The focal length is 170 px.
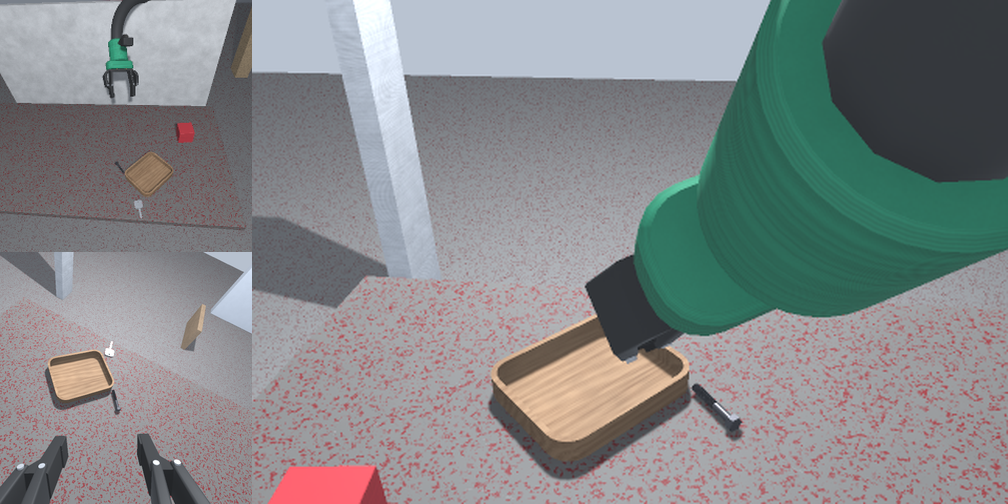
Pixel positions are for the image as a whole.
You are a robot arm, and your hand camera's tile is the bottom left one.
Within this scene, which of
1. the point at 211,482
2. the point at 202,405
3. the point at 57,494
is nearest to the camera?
the point at 57,494

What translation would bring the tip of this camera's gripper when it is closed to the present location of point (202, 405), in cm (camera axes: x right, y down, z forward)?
(24.9, 1.5, 35.5)

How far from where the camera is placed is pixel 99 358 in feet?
1.556

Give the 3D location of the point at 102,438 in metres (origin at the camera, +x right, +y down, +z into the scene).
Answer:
(-0.054, 0.139, 0.374)

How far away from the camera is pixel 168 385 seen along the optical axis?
509 millimetres

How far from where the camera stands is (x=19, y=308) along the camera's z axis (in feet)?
1.564

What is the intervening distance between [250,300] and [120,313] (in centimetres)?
168.9

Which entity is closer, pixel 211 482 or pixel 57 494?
pixel 57 494

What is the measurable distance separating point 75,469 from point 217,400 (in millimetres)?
453

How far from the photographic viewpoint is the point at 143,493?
13.71 inches

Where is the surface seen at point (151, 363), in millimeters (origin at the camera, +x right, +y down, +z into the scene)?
(77, -45, 531)

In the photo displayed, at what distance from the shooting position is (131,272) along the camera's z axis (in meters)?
2.462

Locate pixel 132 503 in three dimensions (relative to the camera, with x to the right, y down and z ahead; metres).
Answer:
(0.011, 0.251, 0.332)

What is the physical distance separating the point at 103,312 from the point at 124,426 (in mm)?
1714

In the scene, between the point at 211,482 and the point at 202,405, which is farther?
the point at 202,405

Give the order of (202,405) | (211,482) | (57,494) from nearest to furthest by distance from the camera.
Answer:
(57,494)
(211,482)
(202,405)

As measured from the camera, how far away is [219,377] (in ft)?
6.248

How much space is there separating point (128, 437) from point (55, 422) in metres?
0.172

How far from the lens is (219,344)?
2209mm

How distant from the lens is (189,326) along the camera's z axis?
202.4cm

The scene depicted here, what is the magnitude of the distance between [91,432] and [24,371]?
8.78 inches

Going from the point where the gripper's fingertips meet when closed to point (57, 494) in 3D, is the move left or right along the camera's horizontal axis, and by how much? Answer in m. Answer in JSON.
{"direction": "left", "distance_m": 0.105}

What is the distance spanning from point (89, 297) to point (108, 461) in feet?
6.437

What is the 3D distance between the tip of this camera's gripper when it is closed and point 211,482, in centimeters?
37.8

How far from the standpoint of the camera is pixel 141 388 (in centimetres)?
47.5
